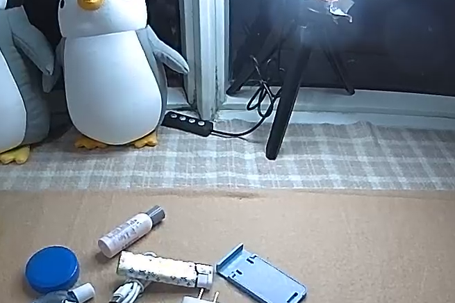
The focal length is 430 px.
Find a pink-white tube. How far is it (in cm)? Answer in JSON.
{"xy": [130, 232], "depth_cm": 39.8}
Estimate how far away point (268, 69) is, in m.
0.506
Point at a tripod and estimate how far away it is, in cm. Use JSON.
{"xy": [290, 93], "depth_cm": 47.2}
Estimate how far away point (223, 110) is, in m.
0.588
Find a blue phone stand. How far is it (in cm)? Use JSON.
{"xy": [261, 279], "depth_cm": 36.1}
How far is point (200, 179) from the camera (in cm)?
48.1
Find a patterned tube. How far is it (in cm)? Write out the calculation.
Pixel: (164, 267)
Edge pixels: (117, 263), (213, 279)
Apparent size = √((213 − 117)² + (279 − 263)²) = 97 px
Actual size ≈ 8.2 cm
Depth = focal length × actual size ÷ apparent size = 430 × 8.2 ÷ 97 = 36.4 cm
